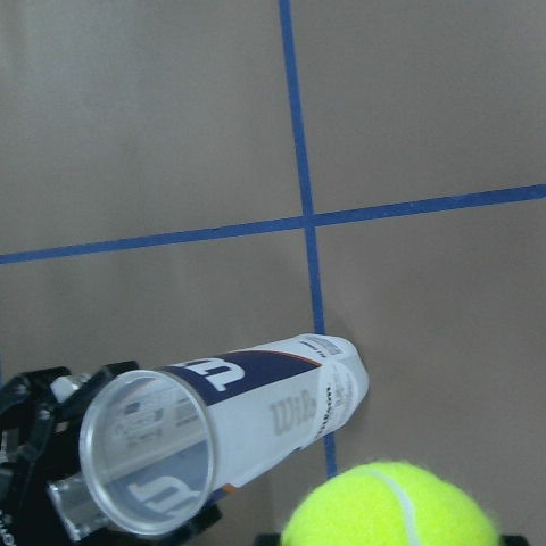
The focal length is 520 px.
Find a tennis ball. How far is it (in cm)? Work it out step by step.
Location: (379, 503)
Opposite edges: (302, 503), (476, 503)
Span in pixels = 476 - 302 = 174 px
Actual span ~ 5.0 cm
Depth = focal length * actual span / span in pixels = 520 * 5.0 / 174 = 14.9 cm
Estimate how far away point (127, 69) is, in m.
0.506
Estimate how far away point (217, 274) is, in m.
0.479
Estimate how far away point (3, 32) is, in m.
0.567
